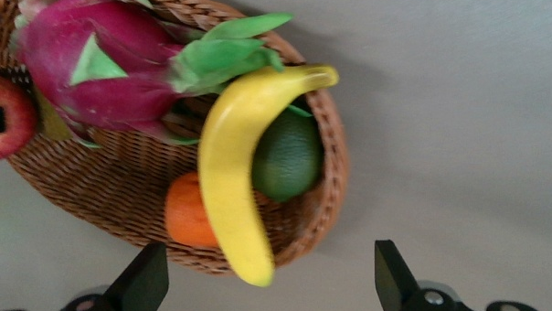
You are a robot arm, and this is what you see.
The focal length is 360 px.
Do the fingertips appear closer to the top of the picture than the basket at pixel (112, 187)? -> no
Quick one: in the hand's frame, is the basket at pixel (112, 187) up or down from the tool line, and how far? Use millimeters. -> down: 35
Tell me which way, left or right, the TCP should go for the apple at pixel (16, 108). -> left
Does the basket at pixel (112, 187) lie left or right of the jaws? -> left
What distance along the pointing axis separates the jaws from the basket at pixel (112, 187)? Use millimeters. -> 204
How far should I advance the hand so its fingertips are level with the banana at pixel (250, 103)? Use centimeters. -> 7.8
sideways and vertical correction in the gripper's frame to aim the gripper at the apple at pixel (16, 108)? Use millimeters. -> left: 226, up: 53
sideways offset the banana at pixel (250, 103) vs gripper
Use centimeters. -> left: 1.7
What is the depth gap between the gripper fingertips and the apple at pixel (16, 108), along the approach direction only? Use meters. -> 0.146
